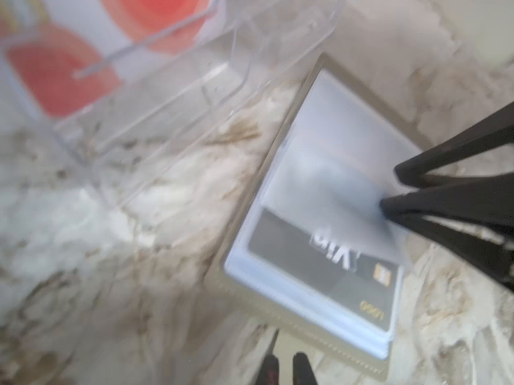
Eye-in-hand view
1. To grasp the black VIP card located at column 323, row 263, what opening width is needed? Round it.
1 inch.
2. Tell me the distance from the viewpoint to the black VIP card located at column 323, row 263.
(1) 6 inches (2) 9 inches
1
